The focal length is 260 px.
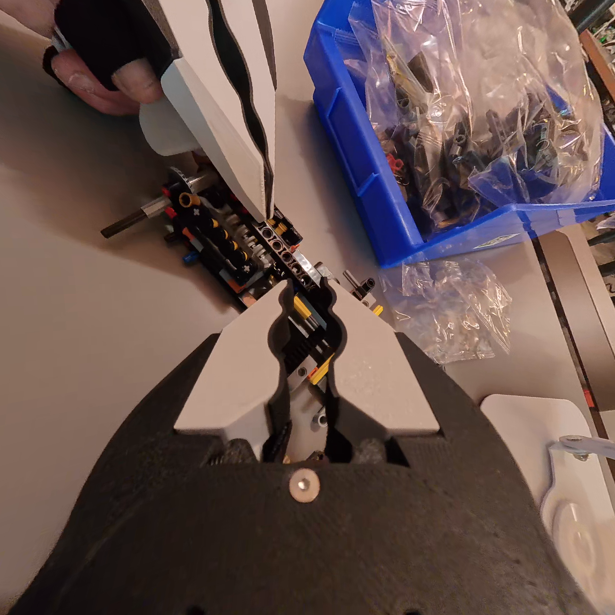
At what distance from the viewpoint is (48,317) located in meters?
0.127

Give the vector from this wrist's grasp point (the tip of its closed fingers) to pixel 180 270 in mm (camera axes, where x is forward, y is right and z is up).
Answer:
(6, -78, 8)

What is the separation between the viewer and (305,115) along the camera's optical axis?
247 mm

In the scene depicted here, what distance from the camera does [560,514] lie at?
0.208 metres

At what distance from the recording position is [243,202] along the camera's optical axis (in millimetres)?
128

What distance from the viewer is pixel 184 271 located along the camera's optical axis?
0.159 meters

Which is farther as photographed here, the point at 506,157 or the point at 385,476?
the point at 506,157

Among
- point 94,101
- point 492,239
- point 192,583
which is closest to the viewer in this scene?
point 192,583

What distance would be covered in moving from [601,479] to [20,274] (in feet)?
1.584

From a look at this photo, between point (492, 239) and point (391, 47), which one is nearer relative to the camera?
point (391, 47)

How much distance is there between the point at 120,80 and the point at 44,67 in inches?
3.75

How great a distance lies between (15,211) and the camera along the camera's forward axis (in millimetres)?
134

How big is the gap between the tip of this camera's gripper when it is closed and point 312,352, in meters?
0.042

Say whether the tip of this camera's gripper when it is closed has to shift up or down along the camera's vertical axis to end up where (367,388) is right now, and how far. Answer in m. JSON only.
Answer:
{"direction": "down", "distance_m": 0.038}

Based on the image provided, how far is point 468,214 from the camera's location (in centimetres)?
18.9

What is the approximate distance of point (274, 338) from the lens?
3.74 inches

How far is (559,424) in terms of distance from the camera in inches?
10.01

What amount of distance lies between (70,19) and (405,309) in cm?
23.5

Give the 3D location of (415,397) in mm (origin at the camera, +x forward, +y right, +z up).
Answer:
(71, 30, -25)

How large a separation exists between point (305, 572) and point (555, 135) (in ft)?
0.770

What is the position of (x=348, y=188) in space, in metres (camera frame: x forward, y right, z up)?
(0.235, 0.037, 0.108)

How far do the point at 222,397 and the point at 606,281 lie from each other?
11.348 feet

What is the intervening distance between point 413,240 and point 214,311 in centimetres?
13.8

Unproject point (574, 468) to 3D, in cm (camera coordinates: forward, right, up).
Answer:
(24.0, 24.8, -15.0)

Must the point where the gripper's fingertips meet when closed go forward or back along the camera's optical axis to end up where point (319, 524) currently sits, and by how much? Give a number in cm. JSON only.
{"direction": "back", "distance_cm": 10.8}

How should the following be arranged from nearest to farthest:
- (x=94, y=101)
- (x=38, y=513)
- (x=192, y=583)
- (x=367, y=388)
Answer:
(x=192, y=583)
(x=367, y=388)
(x=38, y=513)
(x=94, y=101)

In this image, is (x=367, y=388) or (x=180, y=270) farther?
(x=180, y=270)
